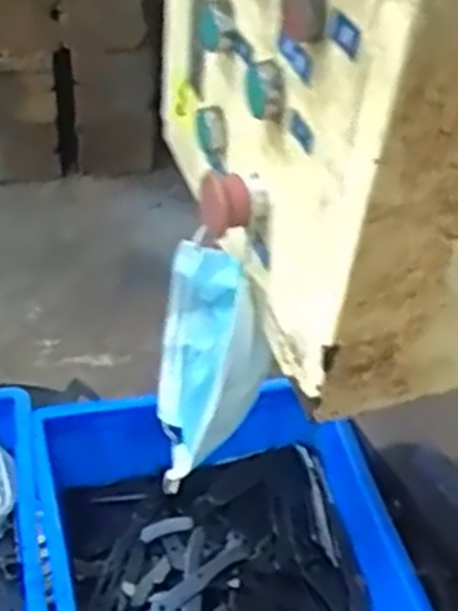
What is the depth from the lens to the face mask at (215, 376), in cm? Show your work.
Opposite edges: (201, 227), (173, 494)
Real span parallel to the image plane: about 18.2 cm
Span in pixels = sqrt((201 - 173)^2 + (494 - 227)^2) = 268 px
Focal length: about 850 px
Distance from the camera = focal length * real span / span in pixels = 850 * 18.2 / 268 = 57.7 cm
